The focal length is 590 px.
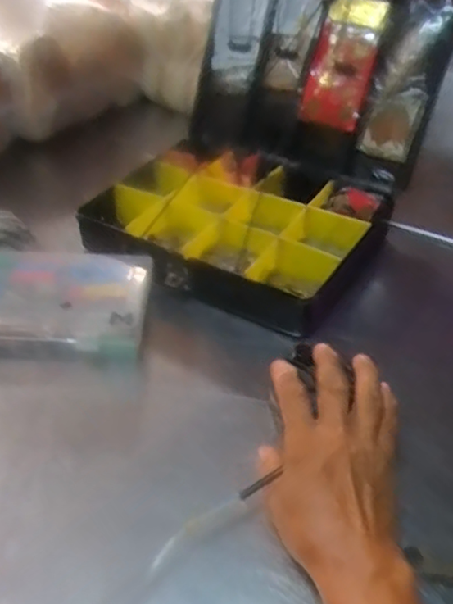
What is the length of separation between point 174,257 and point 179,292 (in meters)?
0.036

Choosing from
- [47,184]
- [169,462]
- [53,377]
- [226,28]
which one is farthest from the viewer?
[47,184]

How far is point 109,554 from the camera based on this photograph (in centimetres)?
40.0

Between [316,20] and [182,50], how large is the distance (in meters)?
0.264

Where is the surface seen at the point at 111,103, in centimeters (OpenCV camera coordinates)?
(-17.7, -30.4, 90.5)

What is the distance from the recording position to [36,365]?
0.523 metres

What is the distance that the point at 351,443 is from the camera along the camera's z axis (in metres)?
0.389

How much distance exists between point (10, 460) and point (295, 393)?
9.12 inches

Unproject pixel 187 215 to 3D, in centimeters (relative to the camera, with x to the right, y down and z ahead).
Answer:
(-4.3, -9.5, 64.9)

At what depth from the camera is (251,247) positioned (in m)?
0.609

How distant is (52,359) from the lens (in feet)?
1.715

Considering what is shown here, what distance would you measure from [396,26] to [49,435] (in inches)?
21.74

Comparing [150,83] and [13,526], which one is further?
[150,83]

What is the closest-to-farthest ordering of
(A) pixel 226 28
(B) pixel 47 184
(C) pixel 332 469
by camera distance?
(C) pixel 332 469 → (A) pixel 226 28 → (B) pixel 47 184

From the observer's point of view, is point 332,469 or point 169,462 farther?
point 169,462

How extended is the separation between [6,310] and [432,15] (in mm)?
525

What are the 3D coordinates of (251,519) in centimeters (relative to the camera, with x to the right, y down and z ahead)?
(1.7, 15.6, 41.5)

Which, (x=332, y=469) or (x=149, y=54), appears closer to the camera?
(x=332, y=469)

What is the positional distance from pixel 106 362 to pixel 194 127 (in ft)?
1.290

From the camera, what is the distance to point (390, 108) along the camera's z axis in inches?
26.61

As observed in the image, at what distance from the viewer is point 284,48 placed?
2.330 feet

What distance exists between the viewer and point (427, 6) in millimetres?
635

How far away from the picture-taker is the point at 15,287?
1.777 ft
